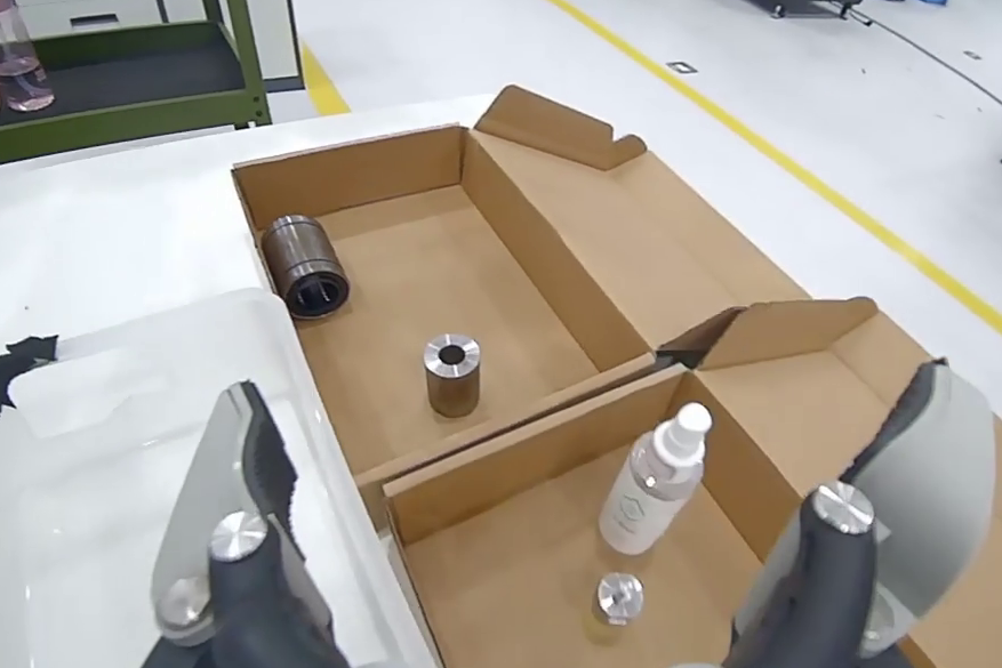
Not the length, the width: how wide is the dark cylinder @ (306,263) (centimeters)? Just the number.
5

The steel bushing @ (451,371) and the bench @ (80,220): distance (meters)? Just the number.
0.40

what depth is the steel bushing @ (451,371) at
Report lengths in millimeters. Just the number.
370

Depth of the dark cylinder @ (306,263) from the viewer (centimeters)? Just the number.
41

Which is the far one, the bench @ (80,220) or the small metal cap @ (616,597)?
bench

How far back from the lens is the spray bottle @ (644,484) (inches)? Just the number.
11

